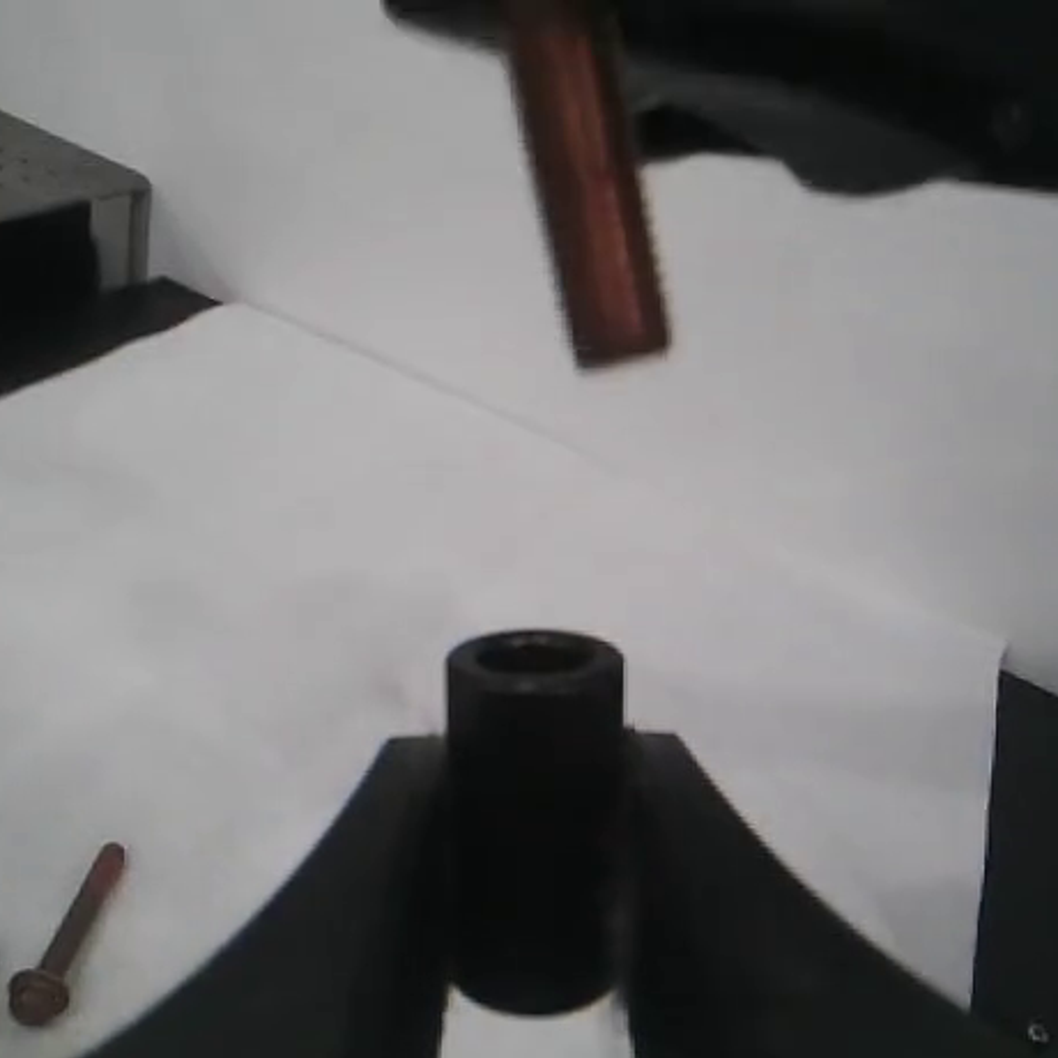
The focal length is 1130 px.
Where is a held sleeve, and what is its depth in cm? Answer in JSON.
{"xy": [537, 691], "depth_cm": 10.2}
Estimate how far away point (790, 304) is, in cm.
65.0
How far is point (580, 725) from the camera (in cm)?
10.3
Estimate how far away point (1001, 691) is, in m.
0.66
